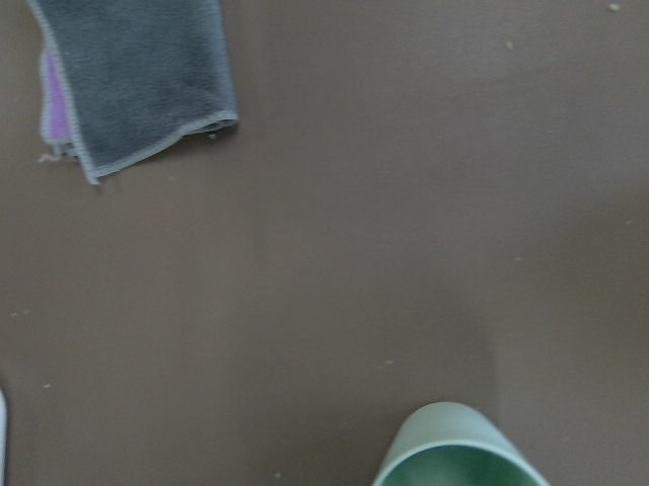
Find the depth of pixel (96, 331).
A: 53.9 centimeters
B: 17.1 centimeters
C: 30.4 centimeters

C

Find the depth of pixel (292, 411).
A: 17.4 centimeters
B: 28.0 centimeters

B

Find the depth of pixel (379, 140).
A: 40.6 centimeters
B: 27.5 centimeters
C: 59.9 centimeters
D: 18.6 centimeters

B

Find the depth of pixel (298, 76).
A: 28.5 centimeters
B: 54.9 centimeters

A

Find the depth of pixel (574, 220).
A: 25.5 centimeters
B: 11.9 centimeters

A

